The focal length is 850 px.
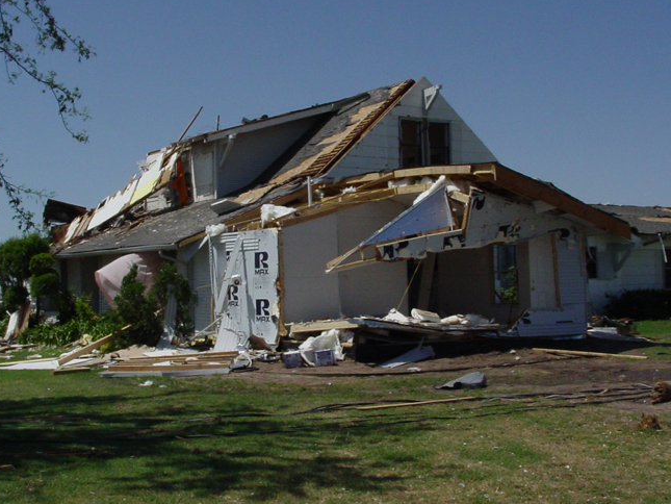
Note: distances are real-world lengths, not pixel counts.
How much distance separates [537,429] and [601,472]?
183 centimetres

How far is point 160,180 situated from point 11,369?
31.3ft

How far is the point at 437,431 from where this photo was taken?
9090mm

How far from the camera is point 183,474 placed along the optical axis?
23.7 feet

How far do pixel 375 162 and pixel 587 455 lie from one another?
1411 cm

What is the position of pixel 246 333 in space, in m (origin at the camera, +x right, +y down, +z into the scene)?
(-1.83, 1.67, 17.33)

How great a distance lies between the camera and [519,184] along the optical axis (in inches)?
664

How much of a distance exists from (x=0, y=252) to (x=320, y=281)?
14.4 meters

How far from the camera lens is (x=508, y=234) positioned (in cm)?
1756

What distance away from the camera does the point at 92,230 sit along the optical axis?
2762 centimetres

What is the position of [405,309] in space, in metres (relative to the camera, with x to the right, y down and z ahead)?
(1.60, 1.33, 19.70)

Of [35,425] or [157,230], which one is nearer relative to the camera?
[35,425]

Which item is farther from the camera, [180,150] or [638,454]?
[180,150]

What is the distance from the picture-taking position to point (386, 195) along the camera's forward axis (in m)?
17.5

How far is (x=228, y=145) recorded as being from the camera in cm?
2322

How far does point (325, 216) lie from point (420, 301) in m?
3.67

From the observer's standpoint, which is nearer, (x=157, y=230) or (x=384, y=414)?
(x=384, y=414)

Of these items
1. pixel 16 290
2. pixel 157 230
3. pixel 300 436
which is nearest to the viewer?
pixel 300 436

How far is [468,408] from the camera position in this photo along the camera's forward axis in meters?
10.6

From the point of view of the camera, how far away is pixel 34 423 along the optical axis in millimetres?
9803

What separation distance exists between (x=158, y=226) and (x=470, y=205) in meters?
9.86

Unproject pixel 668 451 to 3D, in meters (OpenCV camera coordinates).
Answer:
(3.06, 1.83, 7.99)

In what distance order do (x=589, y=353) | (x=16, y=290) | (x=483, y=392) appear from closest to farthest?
(x=483, y=392)
(x=589, y=353)
(x=16, y=290)
